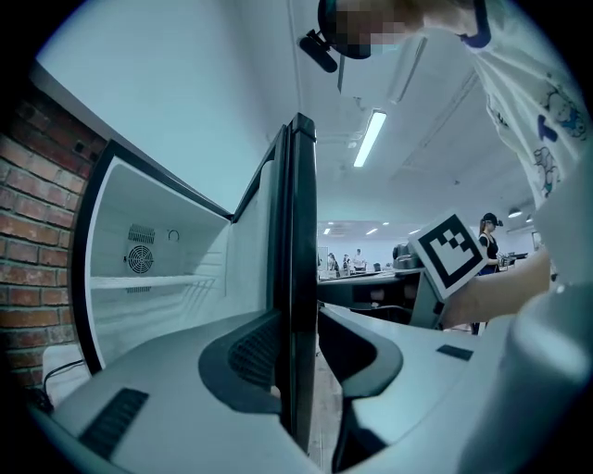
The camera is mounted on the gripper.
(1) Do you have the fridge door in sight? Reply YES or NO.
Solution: YES
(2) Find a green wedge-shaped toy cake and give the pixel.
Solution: no green wedge-shaped toy cake in view
